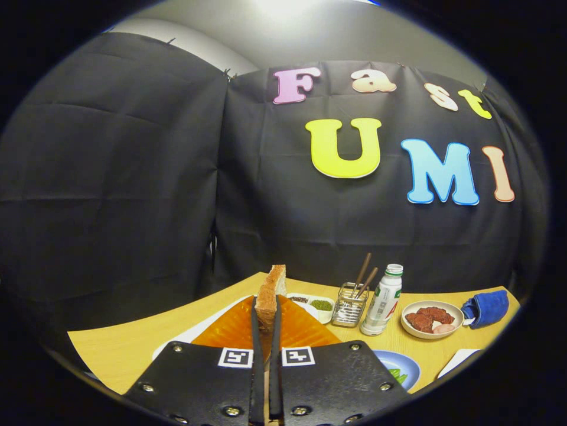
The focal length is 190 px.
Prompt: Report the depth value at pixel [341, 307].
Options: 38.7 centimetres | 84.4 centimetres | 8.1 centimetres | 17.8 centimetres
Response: 38.7 centimetres

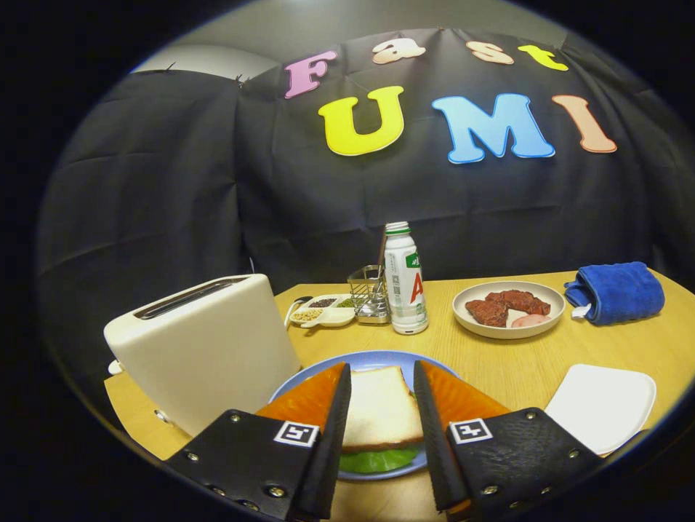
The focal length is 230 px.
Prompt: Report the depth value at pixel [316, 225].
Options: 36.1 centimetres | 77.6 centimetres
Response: 77.6 centimetres

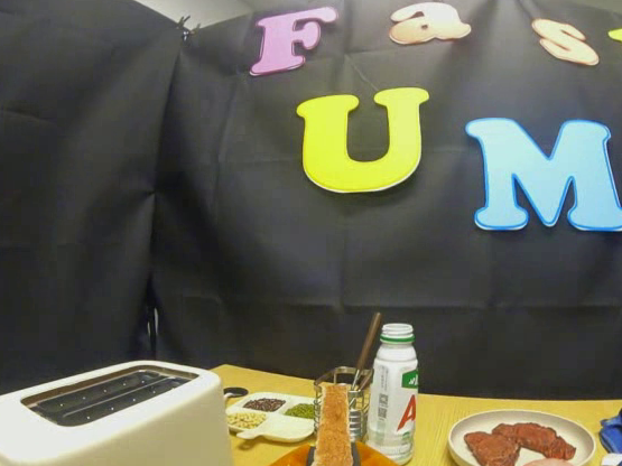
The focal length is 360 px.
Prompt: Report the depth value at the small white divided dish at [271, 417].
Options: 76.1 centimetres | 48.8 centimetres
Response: 48.8 centimetres

